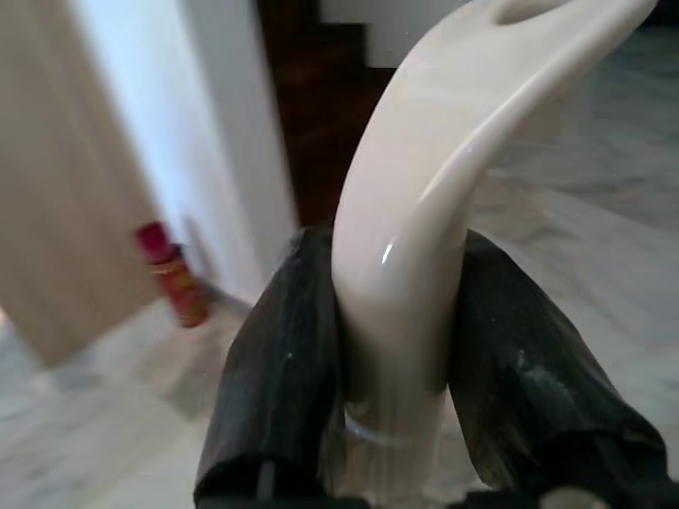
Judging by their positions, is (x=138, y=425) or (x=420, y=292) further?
(x=138, y=425)

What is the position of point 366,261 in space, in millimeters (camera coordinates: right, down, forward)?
(4, 2, 60)

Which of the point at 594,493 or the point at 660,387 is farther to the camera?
the point at 660,387

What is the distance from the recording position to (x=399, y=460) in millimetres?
85

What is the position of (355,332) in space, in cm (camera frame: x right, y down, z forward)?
(0.2, 1.3, 6.6)

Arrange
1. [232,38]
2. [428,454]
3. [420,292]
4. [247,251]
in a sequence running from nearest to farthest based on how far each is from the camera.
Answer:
[420,292] < [428,454] < [232,38] < [247,251]

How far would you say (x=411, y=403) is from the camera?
74 mm

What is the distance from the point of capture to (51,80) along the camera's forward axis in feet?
2.96

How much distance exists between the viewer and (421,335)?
65 mm

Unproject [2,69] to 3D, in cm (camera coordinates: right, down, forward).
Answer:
(-66.7, -35.4, 84.3)

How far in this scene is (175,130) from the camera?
892mm

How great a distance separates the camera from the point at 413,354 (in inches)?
2.63

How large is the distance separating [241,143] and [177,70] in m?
0.18

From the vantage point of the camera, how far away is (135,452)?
34.69 inches

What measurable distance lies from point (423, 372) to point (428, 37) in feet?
0.18

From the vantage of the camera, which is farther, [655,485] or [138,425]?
[138,425]

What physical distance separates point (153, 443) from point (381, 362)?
3.270 ft

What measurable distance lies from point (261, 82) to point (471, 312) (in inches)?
34.12

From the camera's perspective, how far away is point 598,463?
6.6 cm

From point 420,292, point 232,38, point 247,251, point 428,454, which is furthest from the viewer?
point 247,251

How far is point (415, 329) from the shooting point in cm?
6.4

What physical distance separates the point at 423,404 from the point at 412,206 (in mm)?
39

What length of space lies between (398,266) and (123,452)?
1.04 meters
